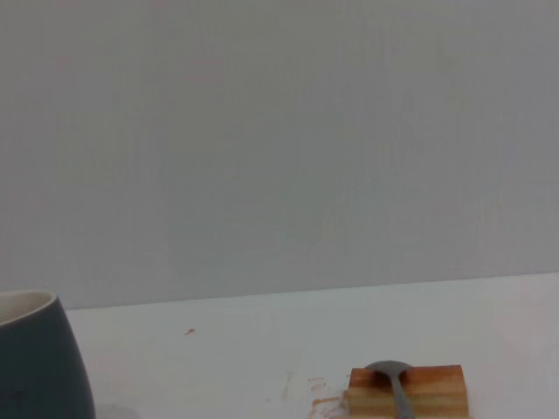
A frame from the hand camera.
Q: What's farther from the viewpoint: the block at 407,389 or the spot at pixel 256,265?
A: I think the spot at pixel 256,265.
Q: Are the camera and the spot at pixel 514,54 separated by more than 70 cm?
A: no
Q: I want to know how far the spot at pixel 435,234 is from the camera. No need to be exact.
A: I'd say 49 cm.
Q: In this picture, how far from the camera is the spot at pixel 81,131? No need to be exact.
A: The spot at pixel 81,131 sits about 51 cm away.
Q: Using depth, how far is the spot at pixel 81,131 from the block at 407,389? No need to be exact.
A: 38 cm or so.
